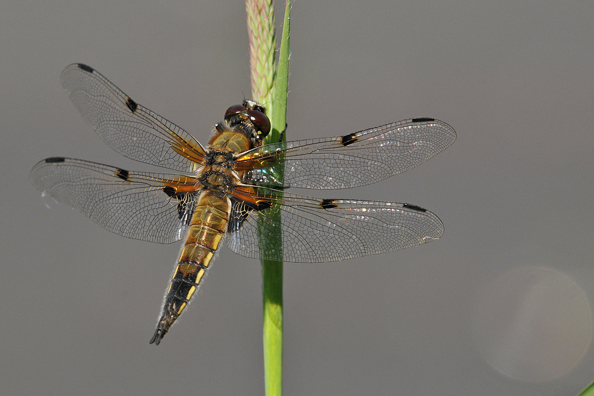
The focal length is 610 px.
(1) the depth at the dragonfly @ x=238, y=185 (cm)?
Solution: approx. 10.6cm
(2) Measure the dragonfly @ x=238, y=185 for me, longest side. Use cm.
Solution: approx. 7.1cm
